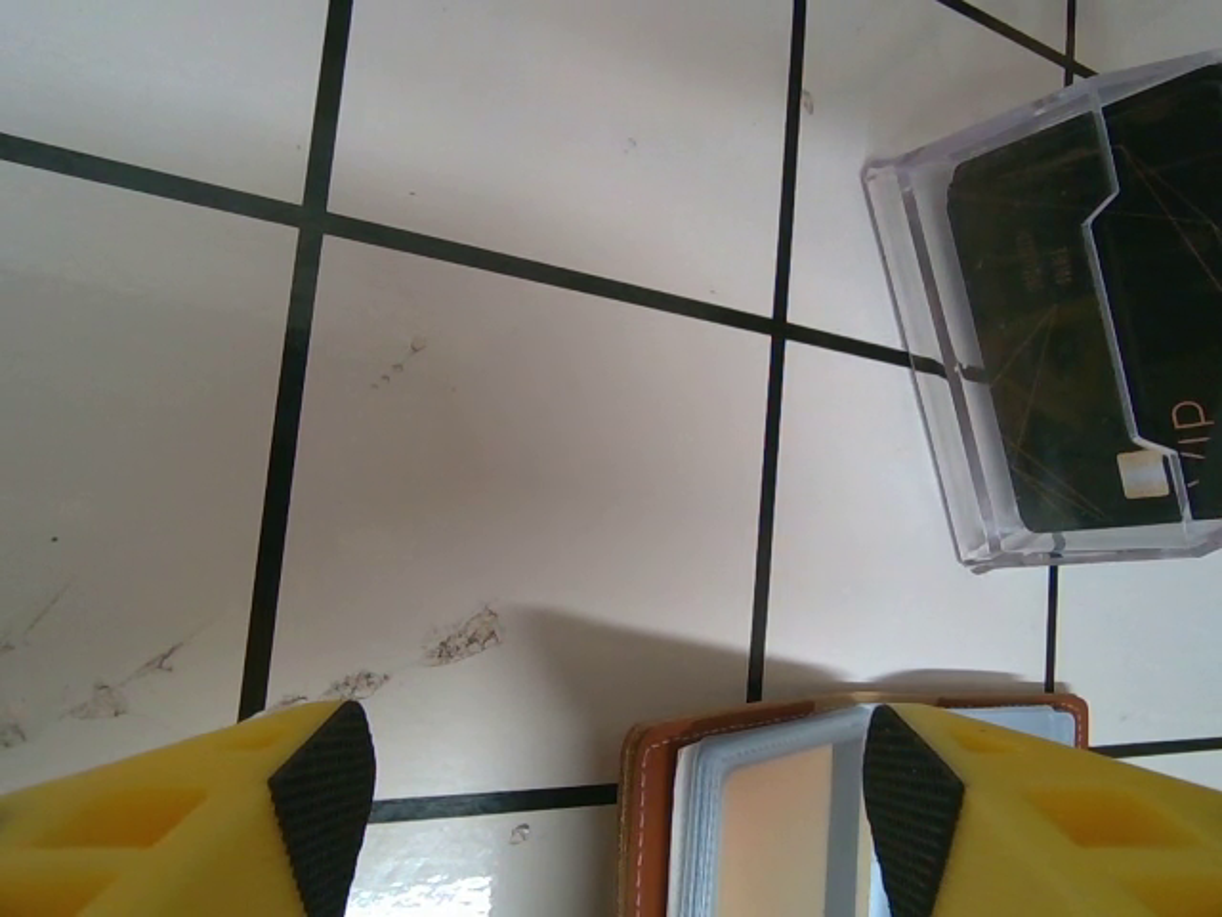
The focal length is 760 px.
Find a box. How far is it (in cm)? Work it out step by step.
Pixel: (1051, 237)
Edge pixels: (1041, 101), (1074, 560)
Apparent span = sqrt((1074 - 1041)^2 + (560 - 101)^2) = 460 px
Actual span: about 11.1 cm
Distance from the camera = focal length * actual span / apparent span = 760 * 11.1 / 460 = 18.3 cm
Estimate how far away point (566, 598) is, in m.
0.146
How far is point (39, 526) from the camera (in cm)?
11.1
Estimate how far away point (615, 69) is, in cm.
15.6
